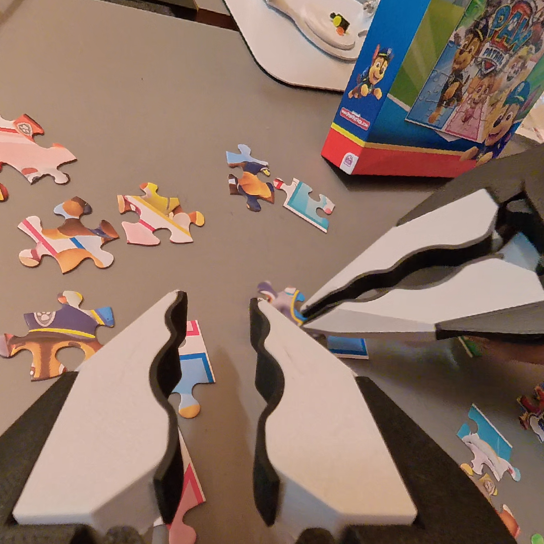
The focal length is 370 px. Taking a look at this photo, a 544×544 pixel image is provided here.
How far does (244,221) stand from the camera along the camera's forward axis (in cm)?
25.6

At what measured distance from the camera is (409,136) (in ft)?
1.059

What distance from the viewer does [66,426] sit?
70mm

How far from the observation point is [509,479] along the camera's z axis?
243 mm

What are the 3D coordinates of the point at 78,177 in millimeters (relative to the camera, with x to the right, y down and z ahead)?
(-110, -51, 212)

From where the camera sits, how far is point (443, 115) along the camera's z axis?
328 millimetres

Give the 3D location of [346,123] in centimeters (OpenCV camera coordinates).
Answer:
(5.2, -10.5, 31.6)

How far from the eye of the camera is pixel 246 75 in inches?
13.70

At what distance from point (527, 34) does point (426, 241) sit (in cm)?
21.9

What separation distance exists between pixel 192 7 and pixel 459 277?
1.082ft

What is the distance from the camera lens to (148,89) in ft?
0.922

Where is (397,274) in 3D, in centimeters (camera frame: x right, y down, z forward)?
(6.1, 0.4, 20.0)

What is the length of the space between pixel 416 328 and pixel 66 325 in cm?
16.2

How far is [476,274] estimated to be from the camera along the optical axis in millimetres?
180

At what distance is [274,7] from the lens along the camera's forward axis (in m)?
0.419

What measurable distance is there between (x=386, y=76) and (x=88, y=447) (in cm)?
29.3
